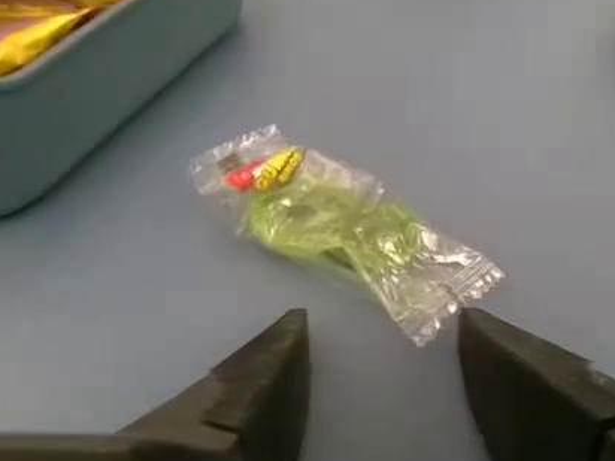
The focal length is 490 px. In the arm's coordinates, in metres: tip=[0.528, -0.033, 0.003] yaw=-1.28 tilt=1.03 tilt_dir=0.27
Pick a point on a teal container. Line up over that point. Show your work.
Teal container: at (33, 115)
Going straight down, the gripper lands at: (381, 339)
Error right in the image ≈ -0.084 m
Error up in the image ≈ 0.046 m
Image right, in the arm's axes = (cos(yaw), sin(yaw)) = (cos(-1.28), sin(-1.28)) = (0.287, -0.958)
Image up, in the arm's axes = (-sin(yaw), cos(yaw)) = (0.958, 0.287)
Move = error right · image right + error up · image up = -0.084 · (0.287, -0.958) + 0.046 · (0.958, 0.287) = (0.020, 0.094) m
Goal = tip + move = (0.528, -0.033) + (0.020, 0.094) = (0.548, 0.061) m
Distance to move = √(0.020² + 0.094²) = 0.096 m
Lined up already (within 0.02 m)? 0.096 ≥ 0.02, so no
